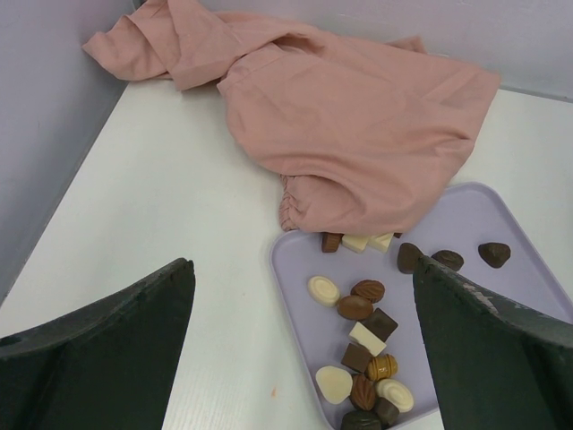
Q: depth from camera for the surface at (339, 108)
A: about 47.6 centimetres
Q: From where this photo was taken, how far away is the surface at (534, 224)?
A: about 47.4 centimetres
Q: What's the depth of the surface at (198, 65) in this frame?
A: about 50.6 centimetres
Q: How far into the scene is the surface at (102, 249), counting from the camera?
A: about 43.0 centimetres
